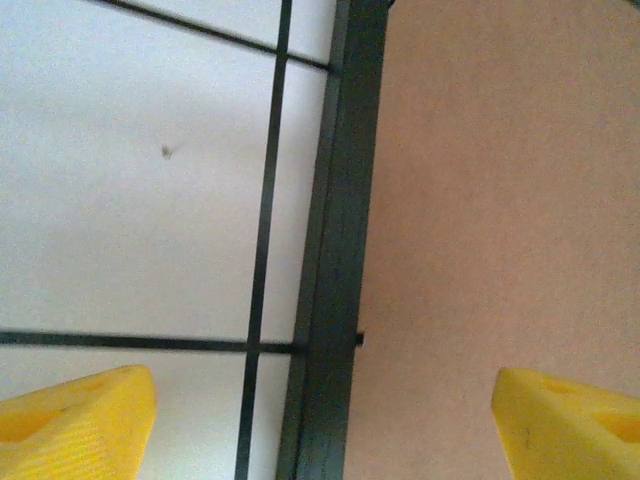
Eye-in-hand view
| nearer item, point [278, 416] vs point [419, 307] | Point [278, 416] |
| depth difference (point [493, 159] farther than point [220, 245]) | 0.05 m |
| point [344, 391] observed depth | 0.12 m |
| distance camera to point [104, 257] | 0.11 m |
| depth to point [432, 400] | 0.14 m |
